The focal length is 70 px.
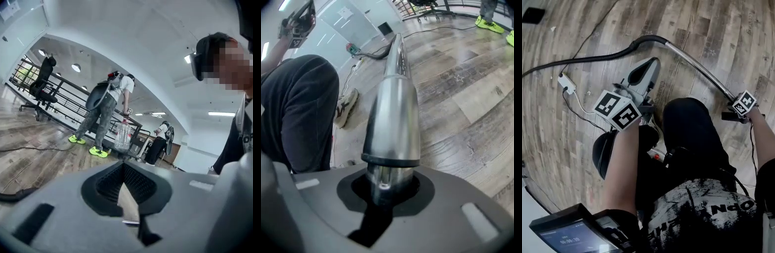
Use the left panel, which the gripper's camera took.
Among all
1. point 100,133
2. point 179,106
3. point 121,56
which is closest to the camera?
point 100,133

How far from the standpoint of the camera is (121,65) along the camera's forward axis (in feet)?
5.93

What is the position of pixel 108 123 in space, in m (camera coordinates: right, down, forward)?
(-0.270, -0.048, 1.092)

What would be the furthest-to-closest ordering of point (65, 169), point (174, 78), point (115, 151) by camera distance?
point (174, 78) → point (115, 151) → point (65, 169)

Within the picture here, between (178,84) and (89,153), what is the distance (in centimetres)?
395.4

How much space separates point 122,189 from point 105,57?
9.257ft

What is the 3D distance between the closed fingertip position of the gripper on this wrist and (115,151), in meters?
1.29

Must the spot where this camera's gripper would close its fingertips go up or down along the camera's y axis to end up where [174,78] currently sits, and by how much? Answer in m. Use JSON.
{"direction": "up", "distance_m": 2.106}

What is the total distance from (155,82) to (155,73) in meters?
0.36

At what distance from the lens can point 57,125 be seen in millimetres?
1171

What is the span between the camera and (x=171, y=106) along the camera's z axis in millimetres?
2901

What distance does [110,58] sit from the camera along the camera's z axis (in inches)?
64.31

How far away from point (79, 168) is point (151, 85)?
286.4cm

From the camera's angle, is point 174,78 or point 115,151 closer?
point 115,151

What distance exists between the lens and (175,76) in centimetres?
248.9

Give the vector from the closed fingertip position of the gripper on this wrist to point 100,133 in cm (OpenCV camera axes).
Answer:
(-37.9, 4.7, 93.5)

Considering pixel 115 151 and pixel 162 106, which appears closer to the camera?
pixel 115 151

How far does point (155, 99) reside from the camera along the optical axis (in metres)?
2.65

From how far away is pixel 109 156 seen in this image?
50.44 inches

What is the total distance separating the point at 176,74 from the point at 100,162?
3.87 meters

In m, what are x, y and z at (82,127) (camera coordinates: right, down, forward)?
(-0.706, 0.021, 1.089)

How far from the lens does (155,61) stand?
223.6 centimetres

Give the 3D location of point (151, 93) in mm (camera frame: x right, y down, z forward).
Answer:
(865, -1162, 2428)

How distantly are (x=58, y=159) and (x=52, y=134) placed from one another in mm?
556

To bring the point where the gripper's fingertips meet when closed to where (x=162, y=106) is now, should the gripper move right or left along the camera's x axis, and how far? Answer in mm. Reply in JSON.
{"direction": "right", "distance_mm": 1490}

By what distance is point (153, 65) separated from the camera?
223.9cm

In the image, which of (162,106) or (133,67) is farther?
(162,106)
